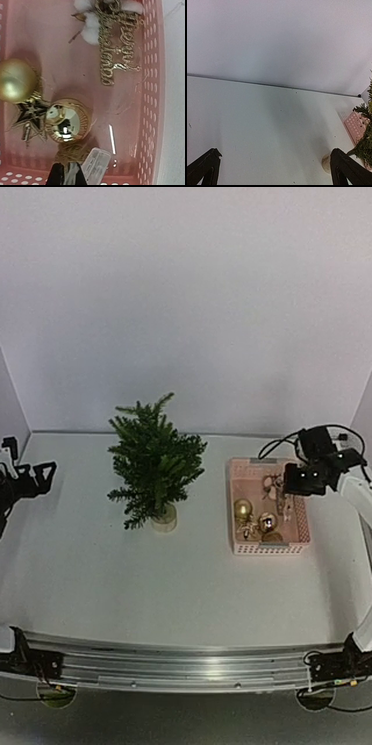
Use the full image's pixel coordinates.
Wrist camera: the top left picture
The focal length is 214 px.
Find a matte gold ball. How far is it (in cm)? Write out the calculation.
Location: (14, 79)
Edges: (8, 102), (20, 60)
Size in pixels = sqrt((20 - 8)^2 + (102 - 60)^2) = 44 px
Actual size ≈ 5.5 cm
Depth = focal length * actual size / size in pixels = 214 * 5.5 / 44 = 26.8 cm
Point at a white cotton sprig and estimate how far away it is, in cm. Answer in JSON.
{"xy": [94, 8], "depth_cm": 26.0}
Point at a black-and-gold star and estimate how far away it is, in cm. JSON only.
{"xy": [29, 115], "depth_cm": 28.5}
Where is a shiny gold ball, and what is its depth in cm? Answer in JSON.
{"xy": [68, 120], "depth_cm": 23.5}
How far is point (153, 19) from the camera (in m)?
0.204
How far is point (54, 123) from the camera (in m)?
0.238
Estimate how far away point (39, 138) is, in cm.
28.4
